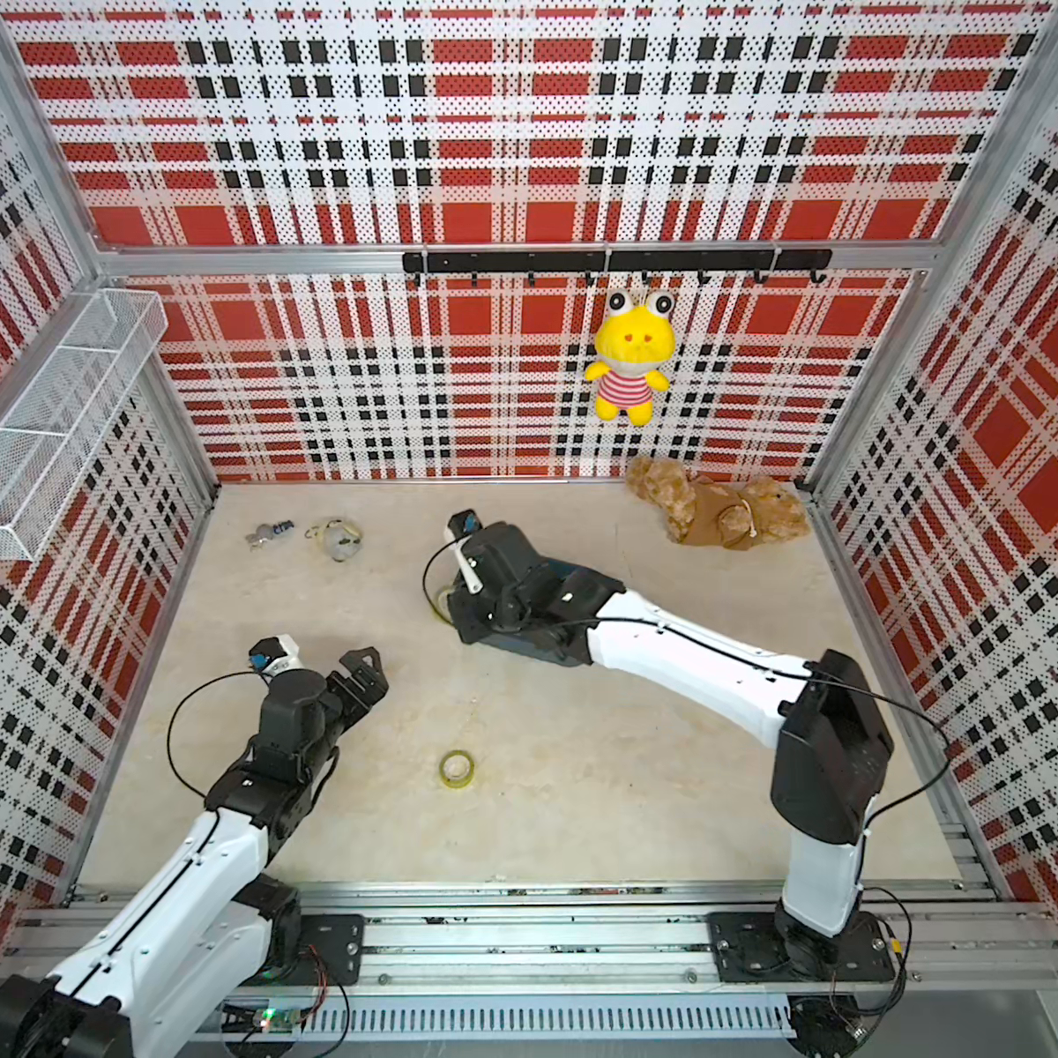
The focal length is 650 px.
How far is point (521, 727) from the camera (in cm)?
92.8
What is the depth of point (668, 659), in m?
0.541
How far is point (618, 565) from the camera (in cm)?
112.2
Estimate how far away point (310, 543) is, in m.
1.145
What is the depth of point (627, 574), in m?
1.111
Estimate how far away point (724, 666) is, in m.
0.519
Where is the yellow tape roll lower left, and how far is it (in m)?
(456, 770), 0.890 m
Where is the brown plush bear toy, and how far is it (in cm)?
(694, 512), 107.9 cm
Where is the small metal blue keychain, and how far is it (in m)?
(264, 533), 1.145 m
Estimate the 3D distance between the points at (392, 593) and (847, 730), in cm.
72.5
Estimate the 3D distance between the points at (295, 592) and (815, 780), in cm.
85.1
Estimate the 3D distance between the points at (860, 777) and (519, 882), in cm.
47.2
